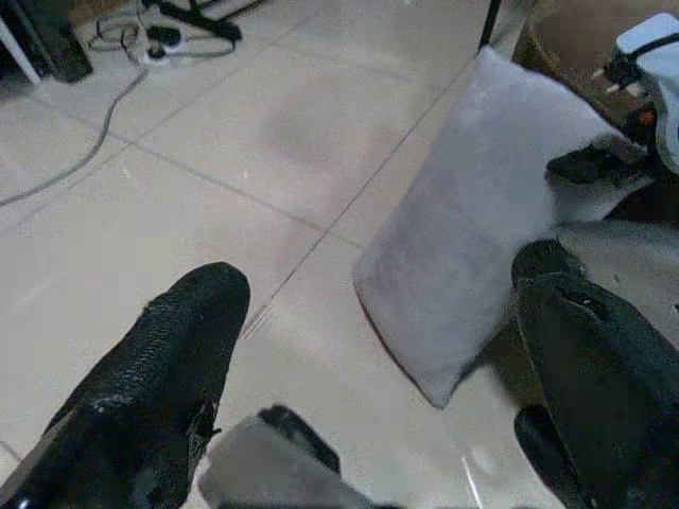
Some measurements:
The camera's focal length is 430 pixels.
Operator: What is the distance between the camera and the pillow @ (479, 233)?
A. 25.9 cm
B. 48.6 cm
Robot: B
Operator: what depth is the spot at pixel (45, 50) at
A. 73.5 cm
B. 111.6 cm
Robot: B
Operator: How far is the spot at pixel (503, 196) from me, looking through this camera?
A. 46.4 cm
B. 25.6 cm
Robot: A
